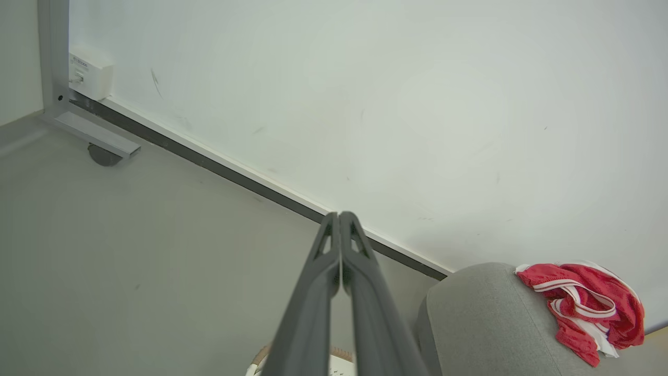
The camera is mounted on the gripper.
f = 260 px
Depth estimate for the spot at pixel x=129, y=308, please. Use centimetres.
43.0 cm
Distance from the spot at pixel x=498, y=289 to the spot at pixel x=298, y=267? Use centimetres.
48.0 cm
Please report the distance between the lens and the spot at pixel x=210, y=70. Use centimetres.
58.3 cm
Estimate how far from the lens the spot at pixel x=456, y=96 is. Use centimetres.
59.3 cm
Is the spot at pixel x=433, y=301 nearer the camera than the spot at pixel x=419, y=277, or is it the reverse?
the spot at pixel x=433, y=301
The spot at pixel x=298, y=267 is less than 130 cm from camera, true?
yes
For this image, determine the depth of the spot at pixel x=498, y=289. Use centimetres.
55.3 cm
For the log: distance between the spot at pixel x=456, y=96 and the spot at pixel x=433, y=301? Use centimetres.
52.0 cm
